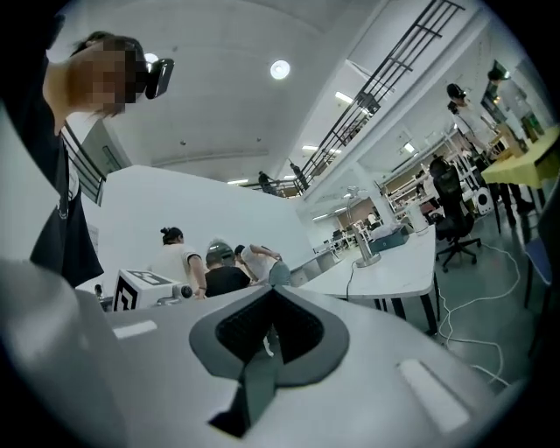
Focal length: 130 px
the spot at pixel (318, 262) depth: 2091 mm
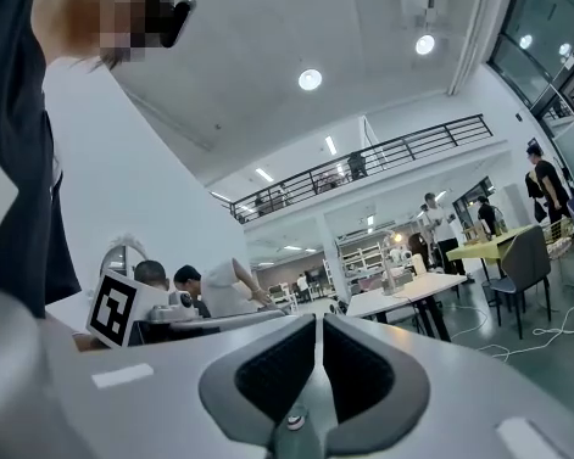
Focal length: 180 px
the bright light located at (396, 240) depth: 1121 mm
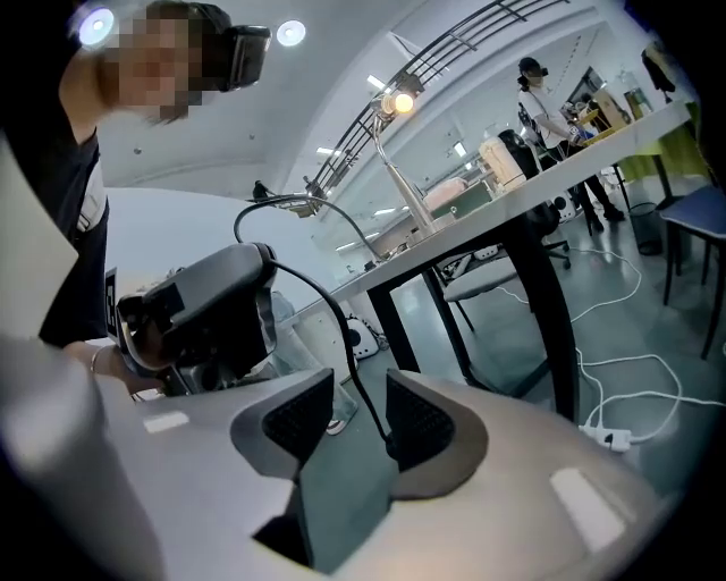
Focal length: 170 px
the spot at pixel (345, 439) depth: 770 mm
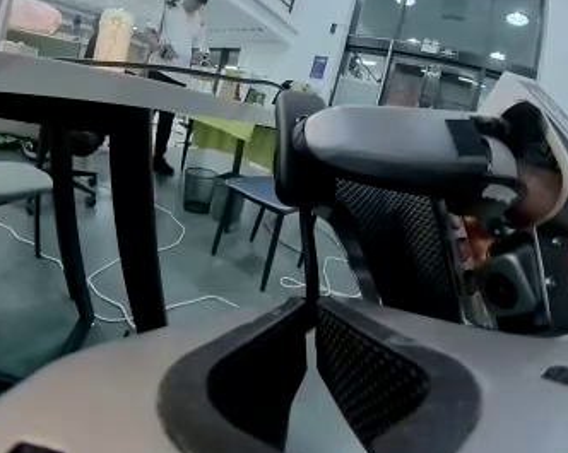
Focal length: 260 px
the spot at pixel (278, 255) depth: 1455 mm
